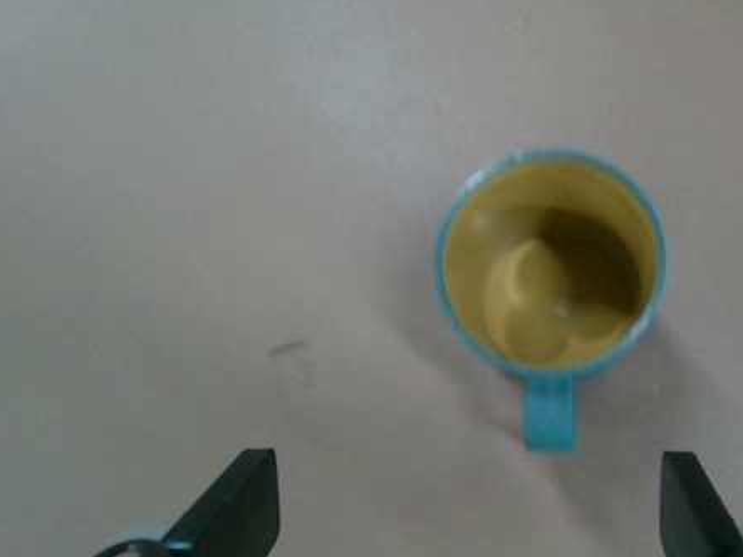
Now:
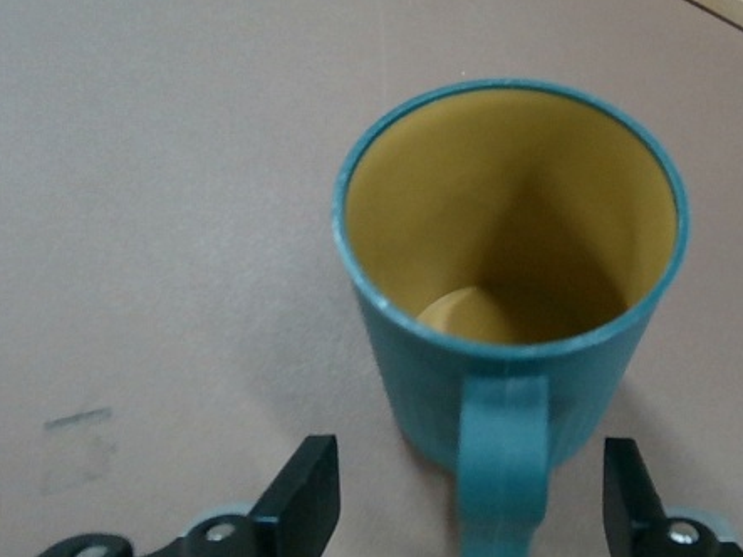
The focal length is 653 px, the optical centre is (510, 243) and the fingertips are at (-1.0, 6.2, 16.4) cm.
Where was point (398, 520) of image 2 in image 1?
[496, 406]
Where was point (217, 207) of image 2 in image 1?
[348, 152]
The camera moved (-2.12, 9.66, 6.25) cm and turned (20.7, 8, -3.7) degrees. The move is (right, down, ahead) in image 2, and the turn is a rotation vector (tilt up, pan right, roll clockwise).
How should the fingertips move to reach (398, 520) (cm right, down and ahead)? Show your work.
Same point in image 1: (496, 406)
Lens distortion: small
Corrected for the turn = (496, 406) rotated by (-20.7, -8, 3.7) degrees = (370, 696)
Shift in y = 696 − 520 = 176 px
Pixels from centre = 696 − 243 = 453 px
Depth = (focal length × move down − pixels from centre × move ahead) / shift = (653 × 9.66 − 453 × 6.25) / 176 = (6307.98 − 2831.25) / 176 = 3476.73 / 176 = 19.8 cm
Right of the camera = (x − centre x) × depth / focal length = (398 − 510) × 19.8 / 653 = -3.4 cm
Down from the camera = (y − centre y) × depth / focal length = (520 − 243) × 19.8 / 653 = 8.4 cm
Offset = (right, down, depth) − fingertips = (-3.4, 8.4, 19.8) − (-1.0, 6.2, 16.4) = (-2.4, 2.2, 3.4) cm
Would the fingertips close on that exact spot? no
